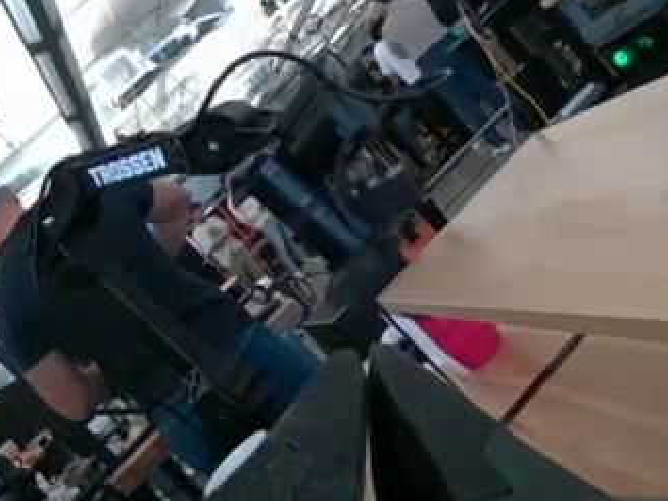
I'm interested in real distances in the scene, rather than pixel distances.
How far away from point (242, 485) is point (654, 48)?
3975 mm

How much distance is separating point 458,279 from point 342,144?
212 millimetres

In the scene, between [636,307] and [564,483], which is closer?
[564,483]

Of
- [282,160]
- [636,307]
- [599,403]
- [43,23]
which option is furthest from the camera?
[43,23]

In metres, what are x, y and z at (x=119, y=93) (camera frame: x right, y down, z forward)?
(-1.563, -1.142, 4.746)

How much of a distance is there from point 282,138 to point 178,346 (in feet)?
0.915

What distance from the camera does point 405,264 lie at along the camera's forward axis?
0.551m

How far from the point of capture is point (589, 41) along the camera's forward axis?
3.880m

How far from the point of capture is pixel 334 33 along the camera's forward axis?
474.2cm

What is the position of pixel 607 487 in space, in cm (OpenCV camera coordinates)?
(16.2, 14.1, 39.7)

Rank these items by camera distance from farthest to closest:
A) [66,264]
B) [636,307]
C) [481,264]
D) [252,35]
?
[252,35]
[66,264]
[481,264]
[636,307]

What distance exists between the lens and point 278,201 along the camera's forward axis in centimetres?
61.1

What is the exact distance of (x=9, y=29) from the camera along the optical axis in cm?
356.4

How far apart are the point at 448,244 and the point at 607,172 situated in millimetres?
154

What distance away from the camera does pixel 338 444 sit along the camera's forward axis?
7.0 cm

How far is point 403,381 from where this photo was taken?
8.9 cm

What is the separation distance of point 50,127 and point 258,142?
184.94 inches

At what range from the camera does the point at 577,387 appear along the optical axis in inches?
19.92

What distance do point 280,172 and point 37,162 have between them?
4.611 metres

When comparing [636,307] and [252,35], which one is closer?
[636,307]

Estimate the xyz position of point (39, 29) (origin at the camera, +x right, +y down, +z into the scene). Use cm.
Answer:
(-160.4, -120.1, 352.8)

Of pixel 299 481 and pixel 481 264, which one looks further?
pixel 481 264

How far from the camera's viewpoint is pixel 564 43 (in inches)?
154.60
